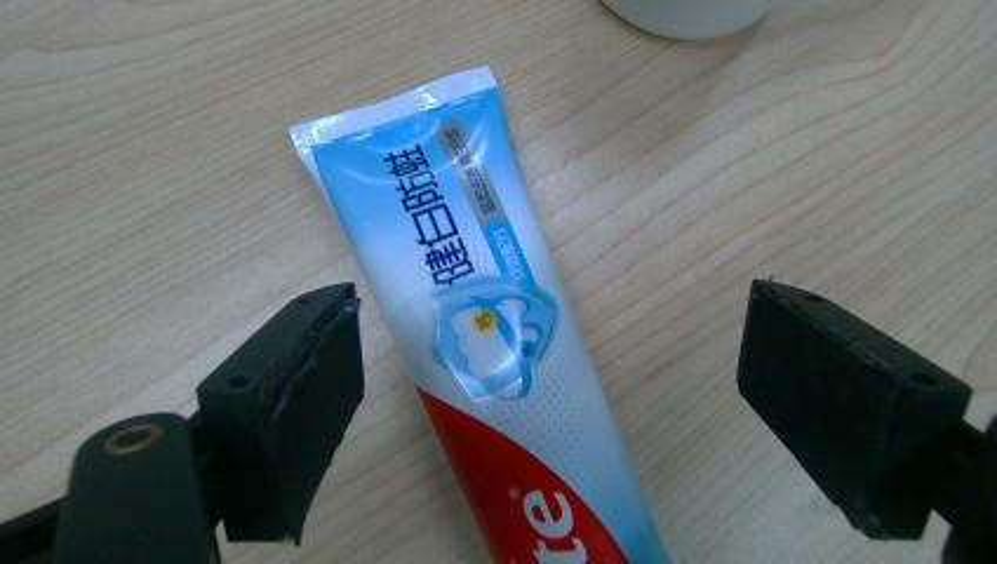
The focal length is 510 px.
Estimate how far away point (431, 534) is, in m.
0.138
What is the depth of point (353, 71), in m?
0.153
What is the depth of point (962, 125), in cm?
15.7
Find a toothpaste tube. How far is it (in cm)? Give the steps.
Location: (410, 158)
Endpoints: (411, 368), (570, 311)
Apparent span = √((570 − 411)² + (368 − 311)²) = 169 px
Actual span ≈ 4.2 cm
Distance from the camera = focal length × actual span ÷ apparent span = 510 × 4.2 ÷ 169 = 12.7 cm
